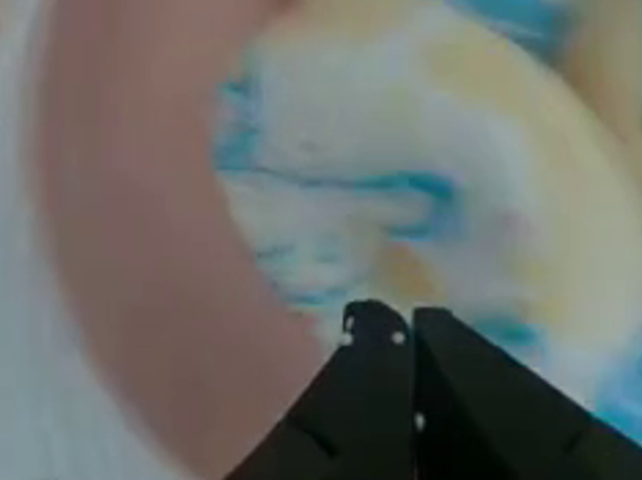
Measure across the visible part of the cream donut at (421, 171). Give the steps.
True span ≈ 6.7 cm
Edges: (215, 132), (641, 227)
Span in pixels = √((641 - 215)² + (227 - 132)²) = 436 px
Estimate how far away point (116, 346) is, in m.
0.173
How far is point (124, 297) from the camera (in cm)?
17.7
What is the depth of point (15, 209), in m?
0.187
